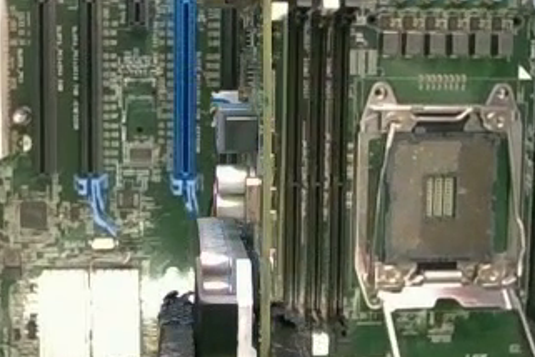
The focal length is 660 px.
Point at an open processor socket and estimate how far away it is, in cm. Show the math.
Location: (439, 197)
Endpoints: (439, 105), (439, 297)
Size in the image = 297 - 105 = 192 px
Real size: about 8.5 cm
Distance = focal length * real size / size in the image = 660 * 8.5 / 192 = 29.2 cm
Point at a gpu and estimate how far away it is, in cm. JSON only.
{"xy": [227, 279], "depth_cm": 13.3}
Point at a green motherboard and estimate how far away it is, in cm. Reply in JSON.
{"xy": [130, 114], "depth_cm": 29.0}
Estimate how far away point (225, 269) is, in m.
0.135
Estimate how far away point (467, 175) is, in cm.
29.6
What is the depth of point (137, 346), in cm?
29.4
